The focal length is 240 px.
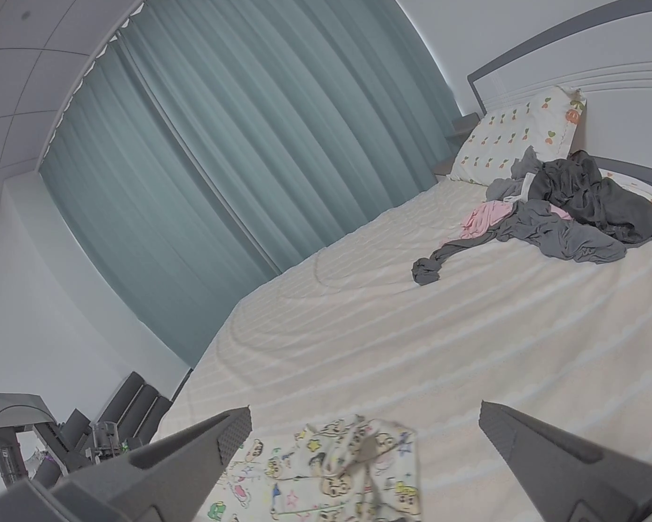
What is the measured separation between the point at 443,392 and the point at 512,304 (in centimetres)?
20.6

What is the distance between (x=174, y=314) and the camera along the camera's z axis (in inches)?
84.52

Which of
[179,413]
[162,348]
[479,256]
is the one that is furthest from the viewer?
[162,348]

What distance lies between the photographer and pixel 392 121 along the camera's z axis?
1445mm

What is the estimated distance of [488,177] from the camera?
0.783m

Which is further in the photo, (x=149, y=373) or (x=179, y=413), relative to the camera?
(x=149, y=373)

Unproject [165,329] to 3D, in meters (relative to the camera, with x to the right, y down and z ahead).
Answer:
(-1.666, 0.652, 2.235)

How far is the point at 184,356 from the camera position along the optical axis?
2360 mm

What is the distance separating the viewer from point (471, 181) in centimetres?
94.0

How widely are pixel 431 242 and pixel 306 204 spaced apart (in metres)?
1.104

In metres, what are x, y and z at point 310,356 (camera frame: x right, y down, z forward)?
(-0.044, 0.251, 0.619)

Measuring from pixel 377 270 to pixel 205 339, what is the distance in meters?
2.123

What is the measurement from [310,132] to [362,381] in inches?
59.49

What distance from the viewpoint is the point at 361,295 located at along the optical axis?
2.376ft

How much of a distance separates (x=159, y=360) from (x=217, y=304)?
38.83 inches

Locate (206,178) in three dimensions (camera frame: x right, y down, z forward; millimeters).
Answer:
(-865, -601, 1663)

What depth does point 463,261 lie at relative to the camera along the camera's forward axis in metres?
0.553

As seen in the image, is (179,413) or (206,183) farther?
(206,183)

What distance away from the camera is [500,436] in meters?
0.063

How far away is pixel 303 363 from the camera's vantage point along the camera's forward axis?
61.2cm

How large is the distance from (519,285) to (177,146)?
2085 mm

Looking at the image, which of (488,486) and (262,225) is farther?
(262,225)

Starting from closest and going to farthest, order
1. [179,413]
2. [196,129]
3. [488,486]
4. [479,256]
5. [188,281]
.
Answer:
[488,486]
[479,256]
[179,413]
[196,129]
[188,281]
